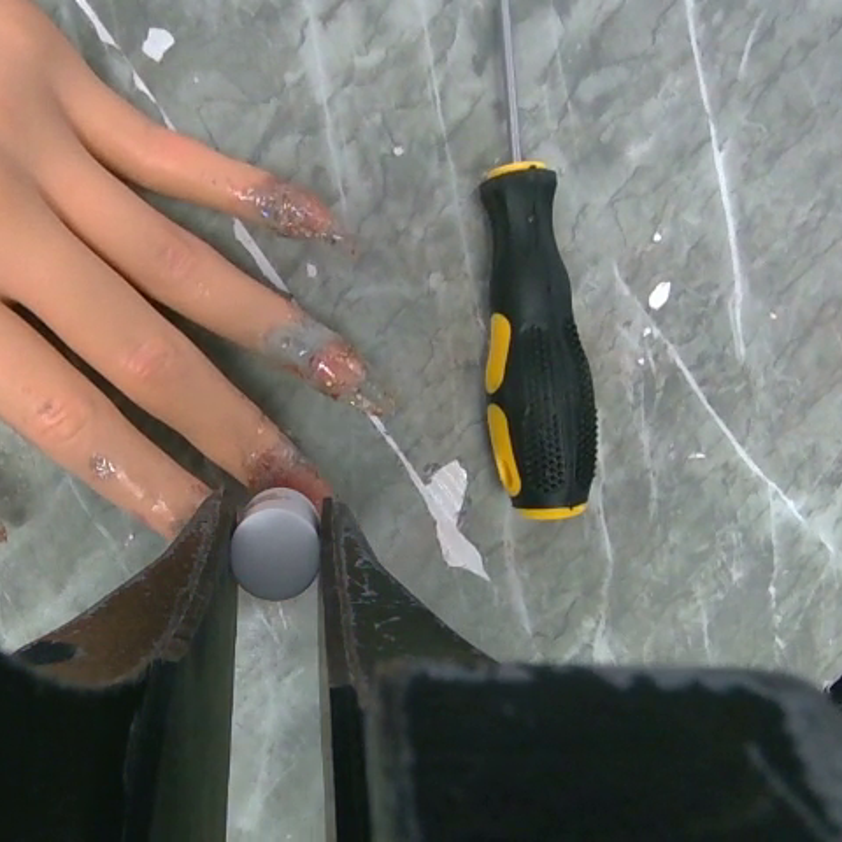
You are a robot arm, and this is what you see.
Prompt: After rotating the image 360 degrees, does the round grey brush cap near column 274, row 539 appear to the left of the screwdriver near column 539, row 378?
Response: yes

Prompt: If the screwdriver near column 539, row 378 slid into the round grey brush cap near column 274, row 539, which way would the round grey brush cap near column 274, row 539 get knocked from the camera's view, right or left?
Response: left

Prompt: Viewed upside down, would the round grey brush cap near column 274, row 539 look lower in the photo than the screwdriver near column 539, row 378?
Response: no

